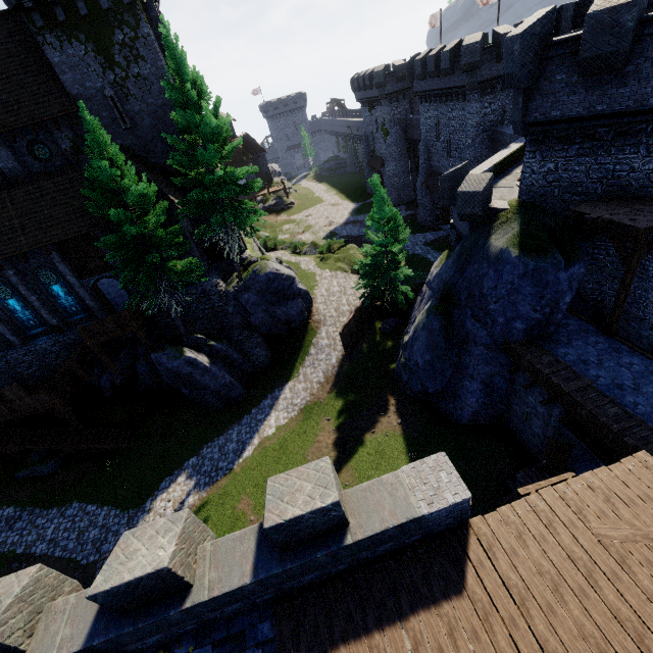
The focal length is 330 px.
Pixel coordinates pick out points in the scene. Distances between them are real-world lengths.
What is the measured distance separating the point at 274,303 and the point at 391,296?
34.4 feet

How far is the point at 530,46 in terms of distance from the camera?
40.5 feet

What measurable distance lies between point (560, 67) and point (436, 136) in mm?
25032

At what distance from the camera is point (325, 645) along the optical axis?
221 inches

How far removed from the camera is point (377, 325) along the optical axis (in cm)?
2712

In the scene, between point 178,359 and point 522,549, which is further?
point 178,359

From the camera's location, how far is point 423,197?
40469 millimetres

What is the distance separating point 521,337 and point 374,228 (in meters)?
12.2

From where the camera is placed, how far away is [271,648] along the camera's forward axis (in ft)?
19.0

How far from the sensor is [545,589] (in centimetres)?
552

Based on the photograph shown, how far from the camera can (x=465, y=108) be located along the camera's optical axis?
29.3 m

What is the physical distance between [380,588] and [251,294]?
1935 cm

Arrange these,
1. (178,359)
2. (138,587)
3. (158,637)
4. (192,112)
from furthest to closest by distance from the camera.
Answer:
(178,359) > (192,112) > (158,637) > (138,587)

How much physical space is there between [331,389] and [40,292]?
2094 cm

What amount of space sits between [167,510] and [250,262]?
16.8 metres

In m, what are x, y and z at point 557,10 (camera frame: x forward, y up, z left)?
(13.16, 12.72, -9.31)

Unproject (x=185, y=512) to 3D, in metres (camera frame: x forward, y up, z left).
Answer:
(6.48, -3.69, 2.80)

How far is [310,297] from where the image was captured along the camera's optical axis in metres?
27.8

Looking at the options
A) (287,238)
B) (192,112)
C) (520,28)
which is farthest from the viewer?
(287,238)

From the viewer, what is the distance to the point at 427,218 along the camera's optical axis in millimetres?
41531

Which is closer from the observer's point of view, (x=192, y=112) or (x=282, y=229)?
(x=192, y=112)

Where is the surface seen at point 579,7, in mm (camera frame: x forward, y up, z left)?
(14438, 14099, -11167)

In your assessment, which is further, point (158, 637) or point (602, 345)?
point (602, 345)
